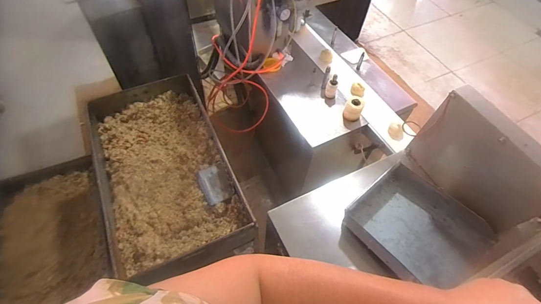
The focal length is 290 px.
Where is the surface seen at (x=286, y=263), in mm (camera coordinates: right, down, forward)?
(19, 129, 336)

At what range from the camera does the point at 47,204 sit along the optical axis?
133.4cm

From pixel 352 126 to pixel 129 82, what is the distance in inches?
48.96

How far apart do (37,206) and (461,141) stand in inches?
65.02

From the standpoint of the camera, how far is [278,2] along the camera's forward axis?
1120mm

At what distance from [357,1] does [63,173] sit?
216.1cm

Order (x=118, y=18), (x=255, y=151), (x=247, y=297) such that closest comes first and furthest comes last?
(x=247, y=297) < (x=118, y=18) < (x=255, y=151)

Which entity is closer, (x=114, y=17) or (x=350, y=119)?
(x=350, y=119)

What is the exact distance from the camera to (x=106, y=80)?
2039 mm

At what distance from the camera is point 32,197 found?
51.66 inches

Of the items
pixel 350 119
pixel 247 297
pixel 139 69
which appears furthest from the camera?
pixel 139 69

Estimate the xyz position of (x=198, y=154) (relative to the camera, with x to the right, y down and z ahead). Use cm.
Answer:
(-28.4, 0.9, 113.9)

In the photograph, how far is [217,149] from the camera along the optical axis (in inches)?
44.20

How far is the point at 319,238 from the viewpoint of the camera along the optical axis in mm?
652

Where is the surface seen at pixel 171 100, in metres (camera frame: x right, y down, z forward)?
(-0.453, -0.235, 1.331)

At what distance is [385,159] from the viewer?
770mm

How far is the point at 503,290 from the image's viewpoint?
298 millimetres

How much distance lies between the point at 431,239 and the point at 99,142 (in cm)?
117.5

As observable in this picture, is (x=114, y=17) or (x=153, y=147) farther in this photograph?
(x=114, y=17)

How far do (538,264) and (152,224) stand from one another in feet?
3.125

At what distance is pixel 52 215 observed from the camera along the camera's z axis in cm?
129.6

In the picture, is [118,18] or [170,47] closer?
[118,18]

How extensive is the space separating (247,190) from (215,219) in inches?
28.16
